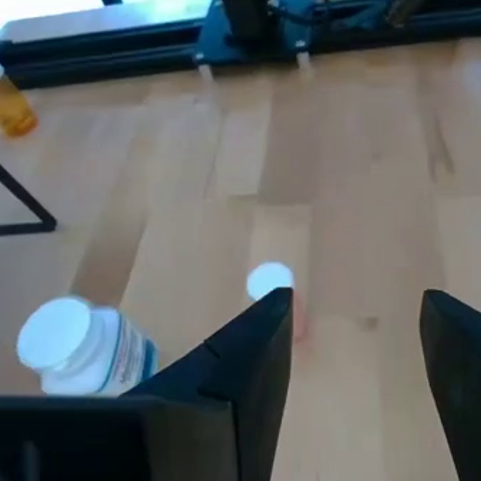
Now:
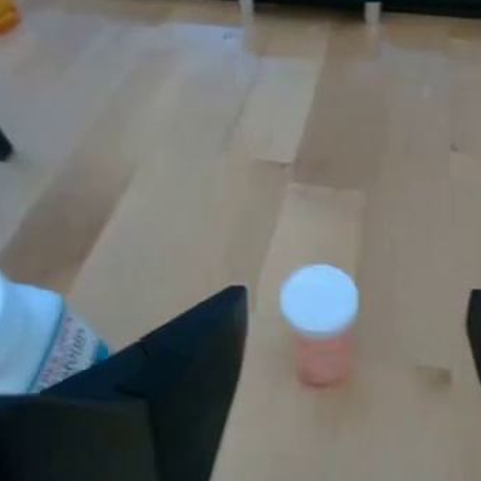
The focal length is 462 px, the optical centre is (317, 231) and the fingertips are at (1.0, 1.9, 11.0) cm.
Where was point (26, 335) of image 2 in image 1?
[103, 339]
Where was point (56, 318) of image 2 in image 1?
[118, 327]
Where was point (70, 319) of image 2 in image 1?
[125, 324]
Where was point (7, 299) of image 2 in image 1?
[91, 320]
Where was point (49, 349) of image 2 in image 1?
[116, 346]
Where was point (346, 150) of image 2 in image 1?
[294, 175]
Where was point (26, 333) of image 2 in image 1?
[103, 339]
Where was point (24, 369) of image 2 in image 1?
[104, 359]
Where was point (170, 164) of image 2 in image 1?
[169, 211]
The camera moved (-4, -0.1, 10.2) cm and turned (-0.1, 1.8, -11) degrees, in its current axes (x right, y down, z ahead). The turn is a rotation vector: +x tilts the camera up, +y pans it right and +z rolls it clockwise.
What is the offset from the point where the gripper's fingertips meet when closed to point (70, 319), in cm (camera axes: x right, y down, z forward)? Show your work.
Same point in image 1: (125, 324)
Lens distortion: small
With the camera's turn undone = (125, 324) rotated by (0.1, -1.8, 11) degrees = (93, 284)
Shift in y = 284 - 319 = -35 px
Pixels from centre = 284 - 231 = 53 px
Depth = (focal length · move down - pixels from centre · move ahead) / shift = (462 · (-0.1) - 53 · 10.2) / (-35) = (-46.2 - 540.6) / (-35) = -586.8 / (-35) = 16.8 cm
Right of the camera = (x - centre x) · depth / focal length = (70 - 317) · 16.8 / 462 = -9.0 cm
Down from the camera = (y - centre y) · depth / focal length = (319 - 231) · 16.8 / 462 = 3.2 cm
From the fingertips = (right, down, depth) - fingertips = (-9.0, 3.2, 16.8) - (1.0, 1.9, 11.0) = (-10.0, 1.3, 5.8) cm
Between the fingers? no
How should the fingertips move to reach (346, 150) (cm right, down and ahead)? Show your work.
Same point in image 1: (294, 175)
Lens distortion: small
With the camera's turn undone = (294, 175) rotated by (0.1, -1.8, 11) degrees = (291, 169)
Shift in x = 291 - 346 = -55 px
Pixels from centre = 291 - 317 = -26 px
Depth = (focal length · move right - pixels from centre · move ahead) / shift = (462 · (-4) - (-26) · 10.2) / (-55) = (-1848 - (-265.2)) / (-55) = -1582.8 / (-55) = 28.8 cm
Right of the camera = (x - centre x) · depth / focal length = (346 - 317) · 28.8 / 462 = 1.8 cm
Down from the camera = (y - centre y) · depth / focal length = (150 - 231) · 28.8 / 462 = -5.0 cm
From the fingertips = (right, down, depth) - fingertips = (1.8, -5.0, 28.8) - (1.0, 1.9, 11.0) = (0.8, -6.9, 17.8) cm
Between the fingers? no
